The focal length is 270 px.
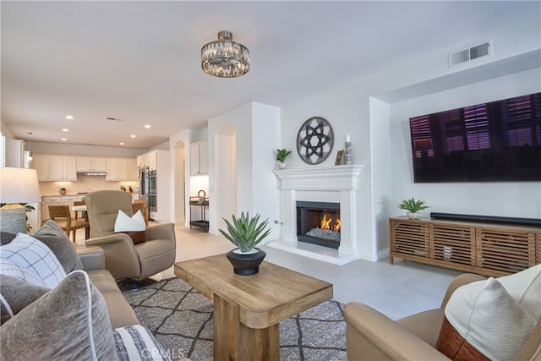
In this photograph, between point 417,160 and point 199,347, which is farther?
point 417,160

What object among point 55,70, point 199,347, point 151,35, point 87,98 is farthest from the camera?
point 87,98

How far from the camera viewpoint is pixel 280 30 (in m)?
2.56

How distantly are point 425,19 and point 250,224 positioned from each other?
2.41 m

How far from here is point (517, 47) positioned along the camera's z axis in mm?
2531

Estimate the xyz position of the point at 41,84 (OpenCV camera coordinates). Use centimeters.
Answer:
(-322, -135, 378)

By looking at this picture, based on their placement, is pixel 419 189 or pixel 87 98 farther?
pixel 87 98

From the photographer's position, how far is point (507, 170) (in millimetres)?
2859

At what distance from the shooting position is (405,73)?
131 inches

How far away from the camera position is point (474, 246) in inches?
111

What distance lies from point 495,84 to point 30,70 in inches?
218

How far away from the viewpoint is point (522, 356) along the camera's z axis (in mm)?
655

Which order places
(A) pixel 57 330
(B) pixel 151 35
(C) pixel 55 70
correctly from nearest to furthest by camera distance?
(A) pixel 57 330
(B) pixel 151 35
(C) pixel 55 70

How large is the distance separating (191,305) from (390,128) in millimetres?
3527

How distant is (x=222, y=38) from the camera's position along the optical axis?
2600 millimetres

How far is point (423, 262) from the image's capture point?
3.23 metres

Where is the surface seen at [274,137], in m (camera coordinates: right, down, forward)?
(0.07, -0.81, 5.08)

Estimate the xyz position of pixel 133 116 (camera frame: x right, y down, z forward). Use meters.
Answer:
(-2.82, -1.32, 5.52)

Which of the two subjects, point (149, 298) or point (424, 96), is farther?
point (424, 96)

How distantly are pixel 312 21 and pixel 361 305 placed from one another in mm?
2352

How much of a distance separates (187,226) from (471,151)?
5989 mm

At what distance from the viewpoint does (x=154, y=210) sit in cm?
825

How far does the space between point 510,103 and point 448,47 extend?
86 cm
